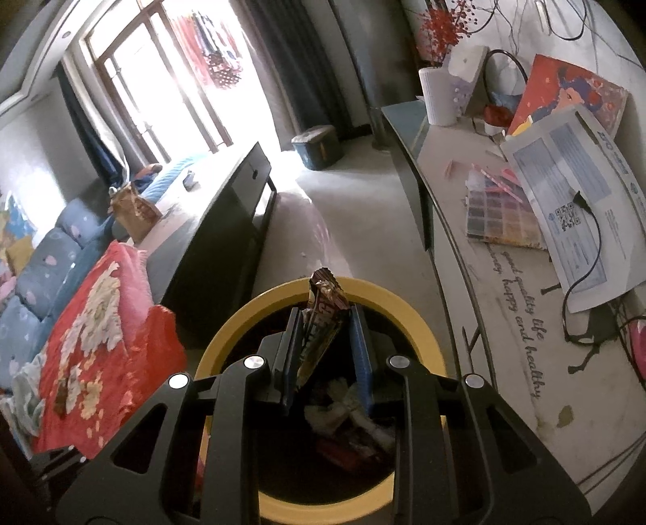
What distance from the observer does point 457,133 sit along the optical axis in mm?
582

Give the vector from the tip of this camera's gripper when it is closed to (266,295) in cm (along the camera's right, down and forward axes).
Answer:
(-7.1, 1.1, 17.0)

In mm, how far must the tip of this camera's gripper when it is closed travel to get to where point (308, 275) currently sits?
902

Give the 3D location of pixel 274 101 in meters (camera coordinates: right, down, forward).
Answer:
(-0.367, -1.161, 1.574)

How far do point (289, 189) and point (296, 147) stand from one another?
13.00 inches

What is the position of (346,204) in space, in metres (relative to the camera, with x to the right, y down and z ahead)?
(0.119, -0.274, 1.274)

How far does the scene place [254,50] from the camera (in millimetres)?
1262

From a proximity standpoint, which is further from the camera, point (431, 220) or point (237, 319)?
point (431, 220)

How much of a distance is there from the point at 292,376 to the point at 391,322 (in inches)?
6.93

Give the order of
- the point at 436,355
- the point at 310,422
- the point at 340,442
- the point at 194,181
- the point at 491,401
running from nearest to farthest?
the point at 491,401 → the point at 436,355 → the point at 340,442 → the point at 310,422 → the point at 194,181

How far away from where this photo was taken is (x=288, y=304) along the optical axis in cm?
29.4

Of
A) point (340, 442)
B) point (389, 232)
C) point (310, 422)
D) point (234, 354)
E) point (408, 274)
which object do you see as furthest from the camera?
point (389, 232)

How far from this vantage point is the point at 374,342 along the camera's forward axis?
9.1 centimetres

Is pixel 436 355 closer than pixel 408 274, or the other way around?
pixel 436 355

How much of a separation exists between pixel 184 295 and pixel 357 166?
4.206ft

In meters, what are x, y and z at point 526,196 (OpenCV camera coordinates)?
(0.345, -0.102, 0.309)

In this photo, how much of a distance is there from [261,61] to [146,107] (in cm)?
150.6

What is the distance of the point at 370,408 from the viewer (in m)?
0.064

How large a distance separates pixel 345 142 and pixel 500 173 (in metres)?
1.677

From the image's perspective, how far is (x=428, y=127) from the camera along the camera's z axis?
2.159ft

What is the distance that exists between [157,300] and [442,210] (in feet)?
2.260

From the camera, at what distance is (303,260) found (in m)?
1.099

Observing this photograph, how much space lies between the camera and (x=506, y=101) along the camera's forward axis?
0.469 metres

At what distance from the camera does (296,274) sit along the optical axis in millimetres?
1055

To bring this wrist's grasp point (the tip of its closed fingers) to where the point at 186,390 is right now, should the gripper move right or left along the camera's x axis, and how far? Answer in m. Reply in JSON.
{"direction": "left", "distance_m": 0.042}

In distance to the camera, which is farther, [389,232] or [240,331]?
[389,232]

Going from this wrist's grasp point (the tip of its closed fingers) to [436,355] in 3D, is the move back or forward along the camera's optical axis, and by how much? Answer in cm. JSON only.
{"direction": "forward", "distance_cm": 5.1}
